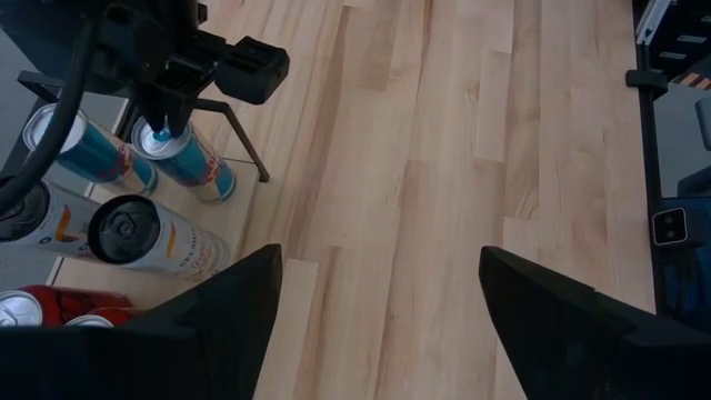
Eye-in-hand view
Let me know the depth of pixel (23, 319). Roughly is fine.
28 cm

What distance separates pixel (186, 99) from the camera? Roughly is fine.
25 cm

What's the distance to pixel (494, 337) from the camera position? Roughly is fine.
44 cm

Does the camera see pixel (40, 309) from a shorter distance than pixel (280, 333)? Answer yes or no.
yes

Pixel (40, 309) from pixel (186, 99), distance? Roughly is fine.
20 cm

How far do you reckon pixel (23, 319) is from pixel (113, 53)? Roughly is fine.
24 cm

